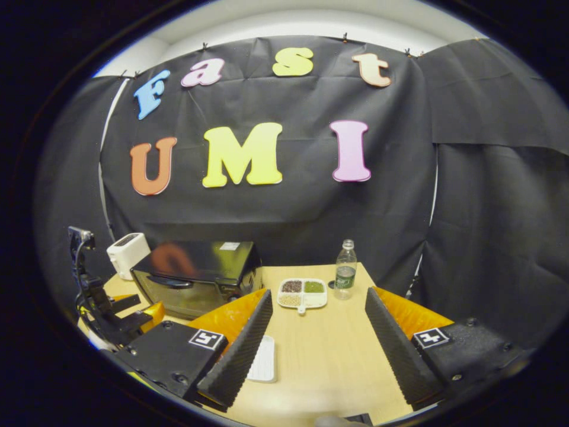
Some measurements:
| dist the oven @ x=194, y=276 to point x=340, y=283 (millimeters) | 415 |
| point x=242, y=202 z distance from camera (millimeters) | 794 |
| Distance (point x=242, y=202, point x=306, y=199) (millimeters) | 267 |
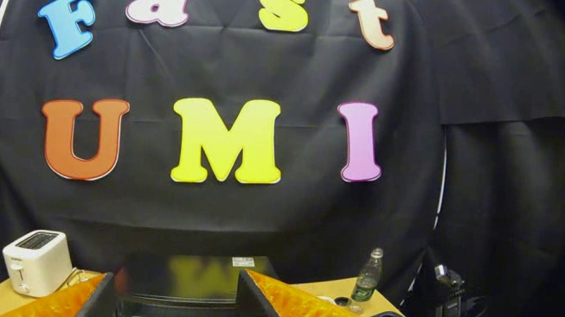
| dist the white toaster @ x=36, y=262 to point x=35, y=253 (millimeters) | 26 |
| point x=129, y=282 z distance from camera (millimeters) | 400 |
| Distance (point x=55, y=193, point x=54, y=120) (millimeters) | 291 |
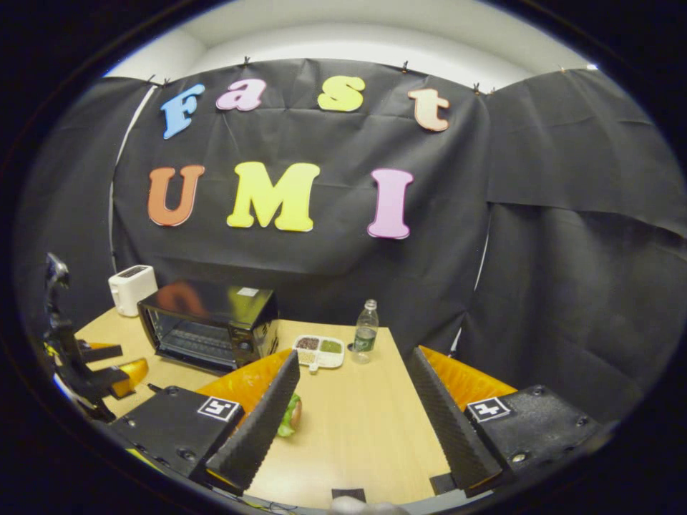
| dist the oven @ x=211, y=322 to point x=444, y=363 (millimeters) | 499 |
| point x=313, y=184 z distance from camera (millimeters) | 820 |
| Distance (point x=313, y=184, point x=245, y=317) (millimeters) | 590 |
